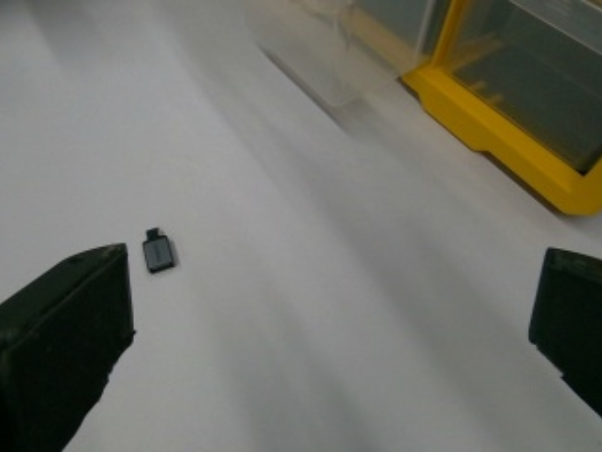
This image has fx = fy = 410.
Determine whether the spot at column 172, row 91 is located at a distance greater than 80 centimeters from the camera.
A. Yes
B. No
B. No
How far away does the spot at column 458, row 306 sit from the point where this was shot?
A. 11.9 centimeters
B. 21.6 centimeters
B. 21.6 centimeters
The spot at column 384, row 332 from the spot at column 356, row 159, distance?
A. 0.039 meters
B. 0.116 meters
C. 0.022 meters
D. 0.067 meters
B. 0.116 meters
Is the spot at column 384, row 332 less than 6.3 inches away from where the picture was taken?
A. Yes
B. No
B. No
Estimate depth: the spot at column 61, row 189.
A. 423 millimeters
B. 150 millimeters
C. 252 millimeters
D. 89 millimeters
C. 252 millimeters
